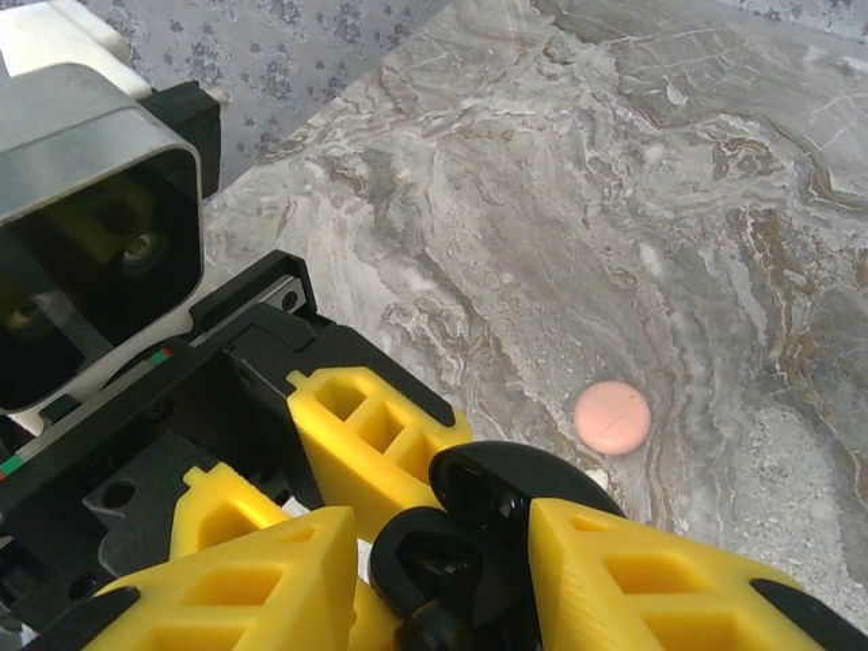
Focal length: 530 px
The width of the pink disc is 4.8 cm.
Judging by eye, the pink disc is 34.7 cm from the camera.
